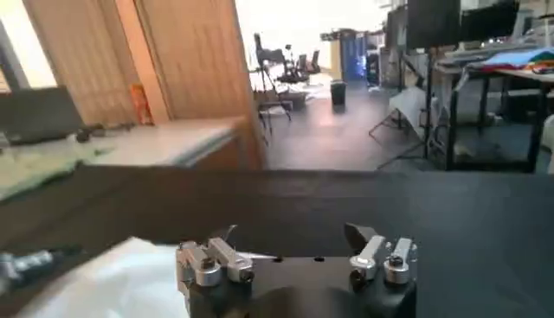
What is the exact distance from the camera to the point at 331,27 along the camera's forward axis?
19.327 ft

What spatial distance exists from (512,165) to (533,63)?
1.04 meters

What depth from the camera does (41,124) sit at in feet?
4.72

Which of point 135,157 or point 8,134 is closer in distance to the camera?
point 135,157

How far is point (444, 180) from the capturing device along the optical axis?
1.669 feet

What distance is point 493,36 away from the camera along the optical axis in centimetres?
317.3

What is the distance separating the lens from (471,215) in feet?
1.32

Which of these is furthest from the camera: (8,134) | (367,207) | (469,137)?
(469,137)

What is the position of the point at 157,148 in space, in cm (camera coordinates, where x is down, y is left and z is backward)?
(-5.3, 44.1, -101.9)

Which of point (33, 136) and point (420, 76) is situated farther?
point (420, 76)

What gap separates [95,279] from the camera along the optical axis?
1.124ft

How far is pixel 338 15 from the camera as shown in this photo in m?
5.81

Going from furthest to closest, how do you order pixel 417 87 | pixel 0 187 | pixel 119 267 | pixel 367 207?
pixel 417 87, pixel 0 187, pixel 367 207, pixel 119 267

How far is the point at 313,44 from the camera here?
19.625 ft

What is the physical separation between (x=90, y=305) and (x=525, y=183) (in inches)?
25.49

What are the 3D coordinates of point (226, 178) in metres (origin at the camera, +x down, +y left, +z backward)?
(0.037, 0.125, -0.670)

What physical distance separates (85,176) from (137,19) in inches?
39.81

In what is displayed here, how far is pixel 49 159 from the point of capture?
1.02m

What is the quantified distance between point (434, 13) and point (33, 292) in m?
2.37

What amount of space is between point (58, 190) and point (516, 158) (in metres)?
2.92

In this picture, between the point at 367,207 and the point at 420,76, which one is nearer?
the point at 367,207

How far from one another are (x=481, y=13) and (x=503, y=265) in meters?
3.93

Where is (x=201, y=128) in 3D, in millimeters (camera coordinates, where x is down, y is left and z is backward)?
(-152, 343, -1246)
